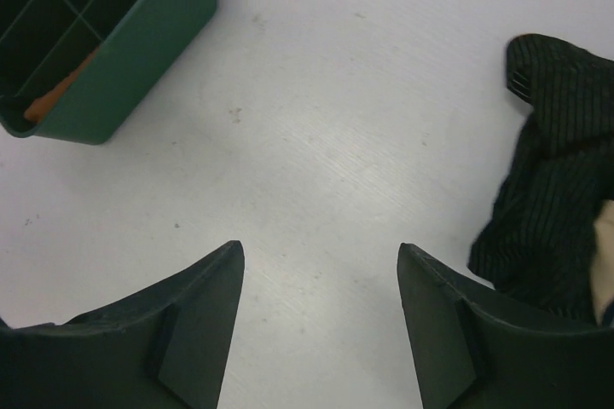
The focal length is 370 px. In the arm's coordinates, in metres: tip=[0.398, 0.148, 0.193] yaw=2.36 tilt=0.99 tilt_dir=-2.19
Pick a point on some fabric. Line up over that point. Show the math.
Fabric: at (611, 111)
Going straight down, the gripper lands at: (372, 244)
Error right in the picture ≈ 0.174 m
Error up in the picture ≈ 0.094 m
Picture right, in the arm's axes = (cos(yaw), sin(yaw)) = (cos(2.36), sin(2.36)) = (-0.710, 0.704)
Picture up, in the arm's axes = (-sin(yaw), cos(yaw)) = (-0.704, -0.710)
Move = error right × picture right + error up × picture up = 0.174 × (-0.710, 0.704) + 0.094 × (-0.704, -0.710) = (-0.190, 0.056) m
Target = tip + move = (0.398, 0.148) + (-0.190, 0.056) = (0.208, 0.204) m
Distance to move = √((-0.190)² + 0.056²) = 0.198 m
Already lined up (within 0.02 m)? 0.198 ≥ 0.02, so no
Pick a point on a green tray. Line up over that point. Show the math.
Green tray: at (34, 37)
Going straight down, the gripper lands at: (372, 244)
Error right in the picture ≈ -0.339 m
Error up in the picture ≈ 0.210 m
Picture right, in the arm's axes = (cos(yaw), sin(yaw)) = (cos(2.36), sin(2.36)) = (-0.710, 0.704)
Picture up, in the arm's axes = (-sin(yaw), cos(yaw)) = (-0.704, -0.710)
Move = error right × picture right + error up × picture up = -0.339 × (-0.710, 0.704) + 0.210 × (-0.704, -0.710) = (0.093, -0.388) m
Target = tip + move = (0.398, 0.148) + (0.093, -0.388) = (0.491, -0.240) m
Distance to move = √(0.093² + (-0.388)²) = 0.399 m
Already lined up (within 0.02 m)? 0.399 ≥ 0.02, so no
